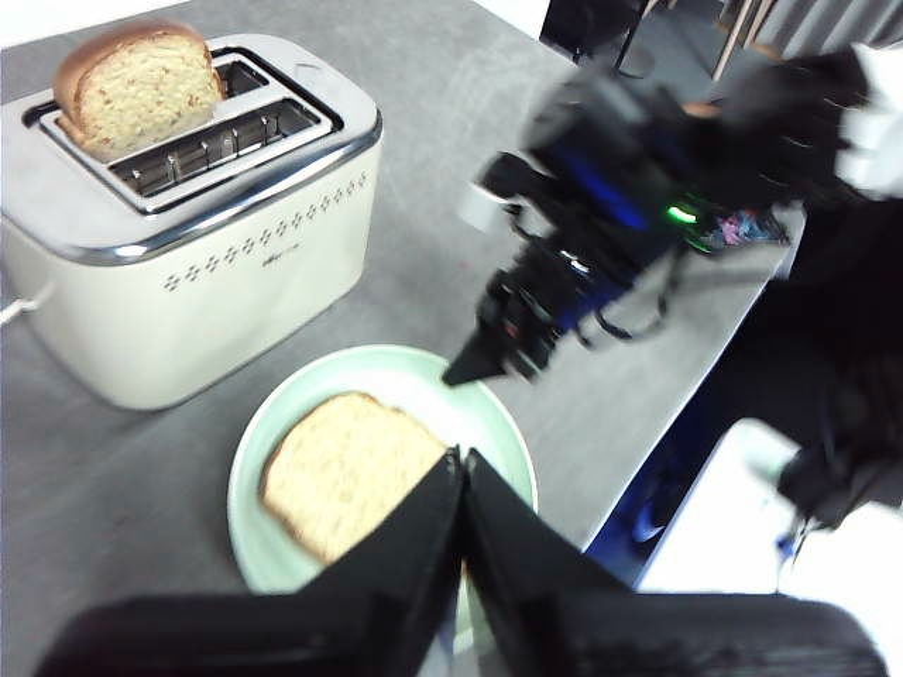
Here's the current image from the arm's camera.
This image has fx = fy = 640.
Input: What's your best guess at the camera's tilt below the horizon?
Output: 50°.
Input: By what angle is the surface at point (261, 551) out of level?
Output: 43°.
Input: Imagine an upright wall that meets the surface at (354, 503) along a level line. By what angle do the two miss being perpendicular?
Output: 4°.
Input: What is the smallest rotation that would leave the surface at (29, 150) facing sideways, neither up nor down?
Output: 87°.
